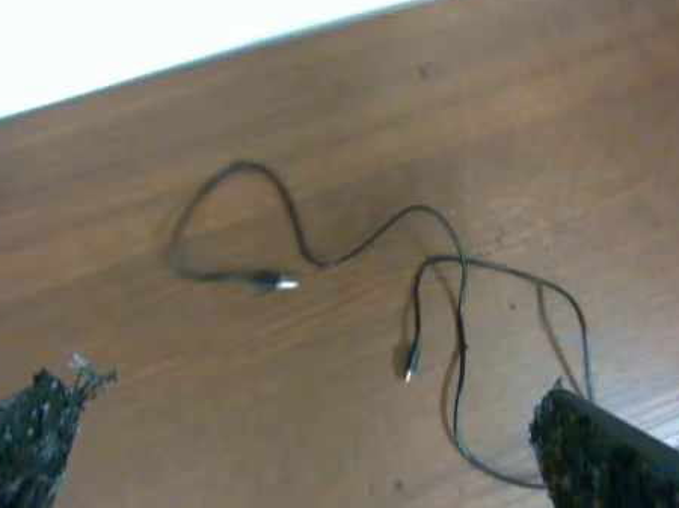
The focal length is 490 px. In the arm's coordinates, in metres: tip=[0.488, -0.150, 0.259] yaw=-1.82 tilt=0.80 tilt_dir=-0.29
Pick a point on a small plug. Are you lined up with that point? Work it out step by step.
Small plug: pixel (272, 281)
Spot straight below the gripper: (295, 410)
Gap right in the picture ~ -0.020 m
Gap up in the picture ~ 0.092 m
Picture right, in the arm's axes = (cos(yaw), sin(yaw)) = (cos(-1.82), sin(-1.82)) = (-0.247, -0.969)
Picture up, in the arm's axes = (-sin(yaw), cos(yaw)) = (0.969, -0.247)
Move = gap right * picture right + gap up * picture up = -0.020 * (-0.247, -0.969) + 0.092 * (0.969, -0.247) = (0.094, -0.003) m
Goal = tip + move = (0.488, -0.150) + (0.094, -0.003) = (0.582, -0.153) m
Distance to move = sqrt(0.094**2 + (-0.003)**2) = 0.094 m
Lined up (within 0.02 m)? 0.094 >= 0.02, so no
